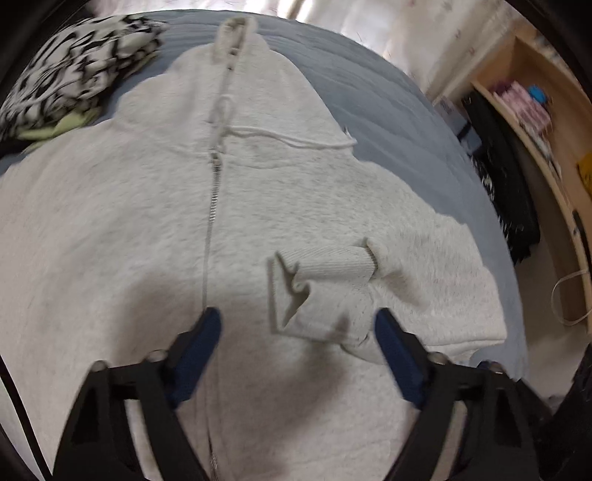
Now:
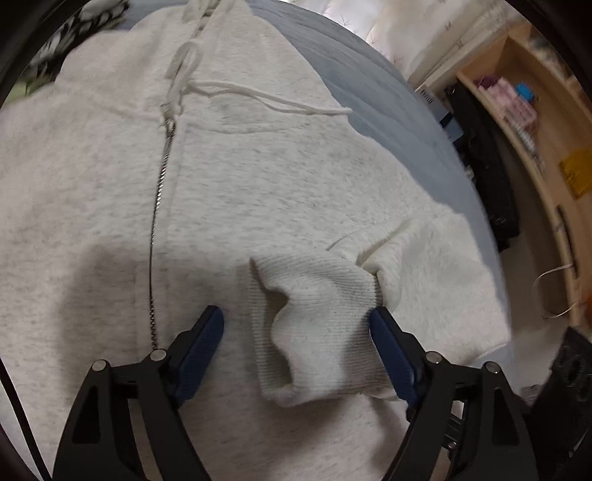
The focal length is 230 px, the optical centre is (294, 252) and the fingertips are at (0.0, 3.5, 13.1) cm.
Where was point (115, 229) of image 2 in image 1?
[181, 236]
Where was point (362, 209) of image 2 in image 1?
[363, 222]
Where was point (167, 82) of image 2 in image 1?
[209, 126]
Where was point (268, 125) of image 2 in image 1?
[288, 161]
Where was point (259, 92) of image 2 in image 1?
[281, 135]
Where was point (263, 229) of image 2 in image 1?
[285, 238]
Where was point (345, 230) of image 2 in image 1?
[348, 239]
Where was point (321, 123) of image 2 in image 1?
[329, 155]
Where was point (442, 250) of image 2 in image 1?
[444, 255]
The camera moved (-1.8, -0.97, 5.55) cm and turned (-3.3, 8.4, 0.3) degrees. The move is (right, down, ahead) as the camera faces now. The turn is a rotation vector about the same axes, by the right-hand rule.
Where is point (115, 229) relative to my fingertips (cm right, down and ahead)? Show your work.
Same point in image 1: (181, 236)
Lens distortion: too large to triangulate
Depth by eye ~ 8.4 cm
Right of the camera ~ -8.5 cm
Down from the camera ~ -1.1 cm
From the fingertips = (right, down, depth) - fingertips = (-8.5, -1.1, 8.4) - (0.0, 3.5, 13.1) = (-8.5, -4.6, -4.7) cm
Between the fingers? no
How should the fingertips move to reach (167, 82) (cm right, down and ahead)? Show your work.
Same point in image 1: (209, 126)
Lens distortion: too large to triangulate
Depth by eye ~ 11.7 cm
Right of the camera ~ -9.6 cm
Down from the camera ~ -12.8 cm
From the fingertips = (right, down, depth) - fingertips = (-9.6, -12.8, 11.7) - (0.0, 3.5, 13.1) = (-9.6, -16.3, -1.4) cm
Between the fingers? no
